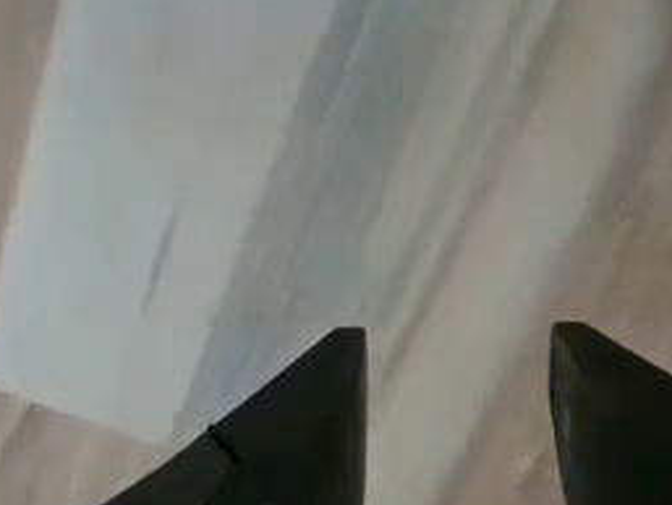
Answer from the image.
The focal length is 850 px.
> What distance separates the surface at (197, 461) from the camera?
Estimated at 0.071 m.
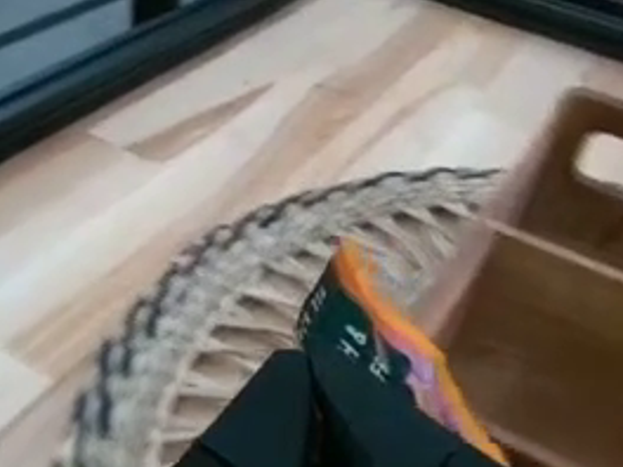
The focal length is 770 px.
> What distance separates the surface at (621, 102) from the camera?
Estimated at 0.280 m.
